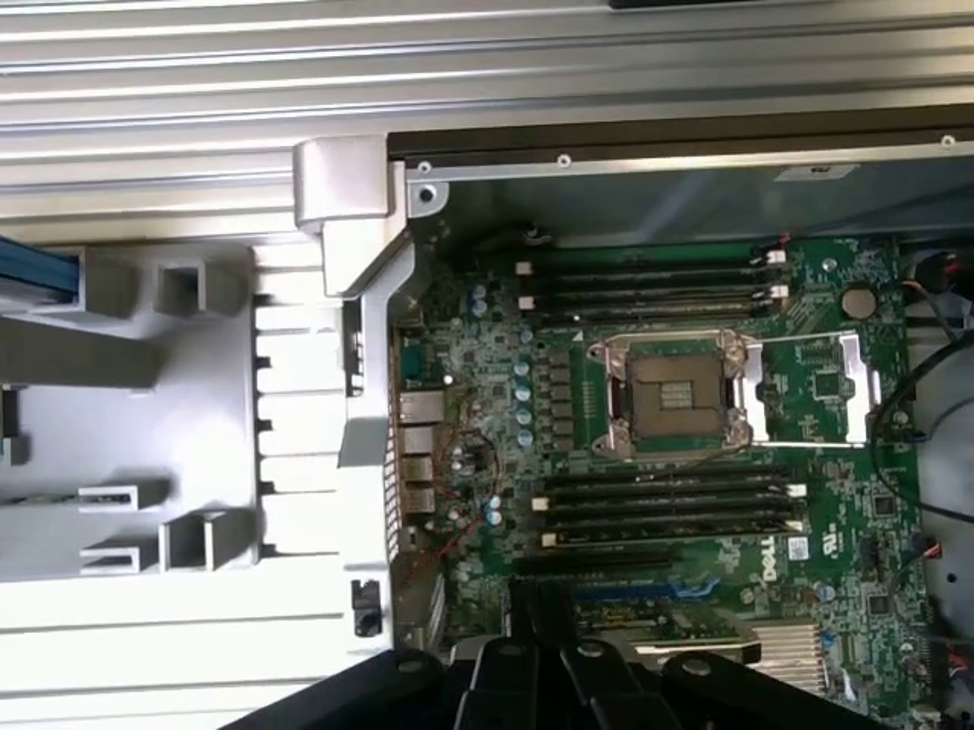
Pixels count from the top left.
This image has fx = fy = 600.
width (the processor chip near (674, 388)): 5.6 cm
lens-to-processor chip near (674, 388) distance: 36.1 cm
